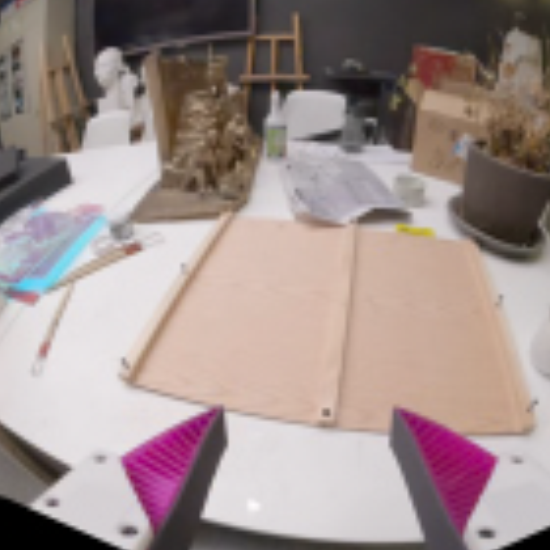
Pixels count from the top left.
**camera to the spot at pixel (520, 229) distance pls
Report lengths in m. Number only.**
0.615

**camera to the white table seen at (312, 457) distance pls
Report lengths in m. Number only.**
0.349

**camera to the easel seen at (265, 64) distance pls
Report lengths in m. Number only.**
2.319

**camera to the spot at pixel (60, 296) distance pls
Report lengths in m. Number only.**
0.585

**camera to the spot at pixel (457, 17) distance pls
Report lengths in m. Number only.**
1.770

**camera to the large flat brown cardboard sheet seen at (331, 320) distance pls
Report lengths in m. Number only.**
0.494

